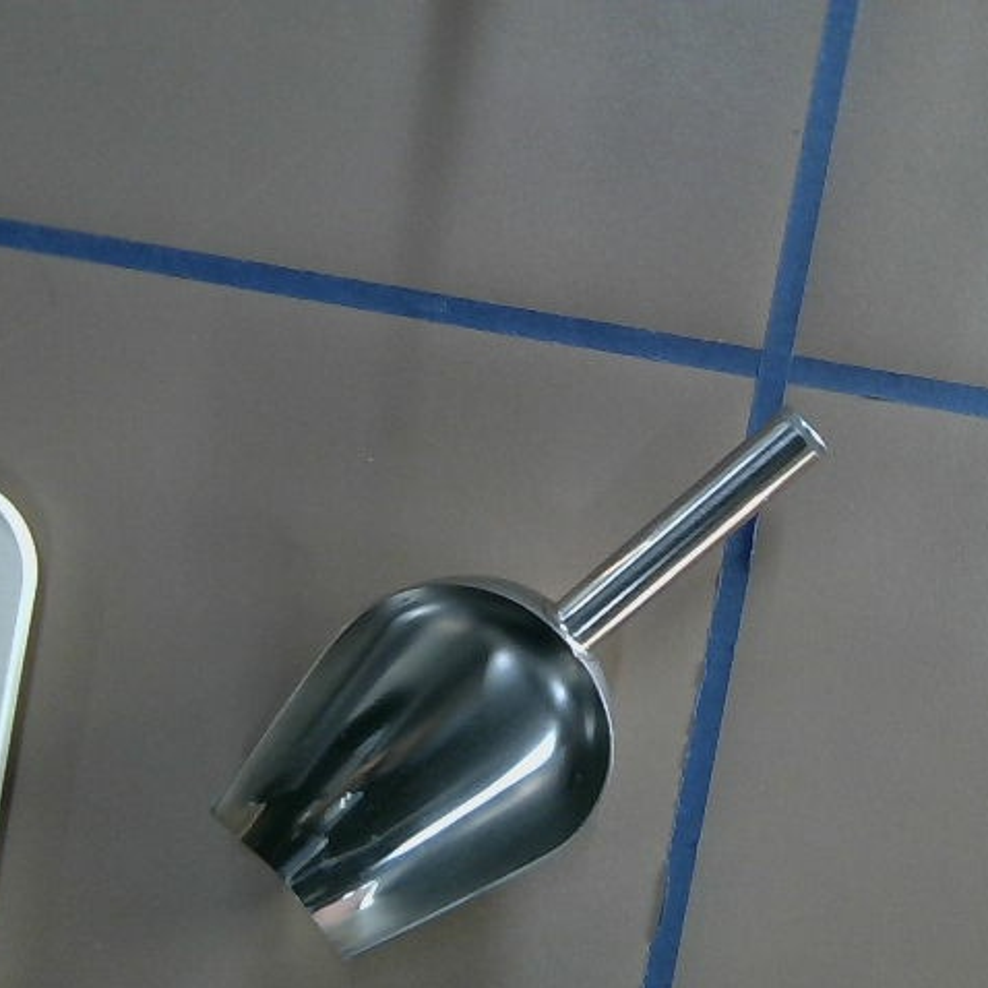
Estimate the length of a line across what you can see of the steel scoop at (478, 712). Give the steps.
Actual size ~ 23.1 cm
Endpoints: (290, 887), (799, 417)
Apparent size = sqrt((799 - 290)**2 + (887 - 417)**2) = 693 px
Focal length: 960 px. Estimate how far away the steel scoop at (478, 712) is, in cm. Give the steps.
Distance = focal length * actual size / apparent size = 960 * 23.1 / 693 = 32.0 cm
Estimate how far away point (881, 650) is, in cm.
33.3
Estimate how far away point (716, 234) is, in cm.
33.0
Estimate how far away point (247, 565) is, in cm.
34.1
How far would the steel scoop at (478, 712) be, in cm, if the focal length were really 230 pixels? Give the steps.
Distance = focal length * actual size / apparent size = 230 * 23.1 / 693 = 7.7 cm
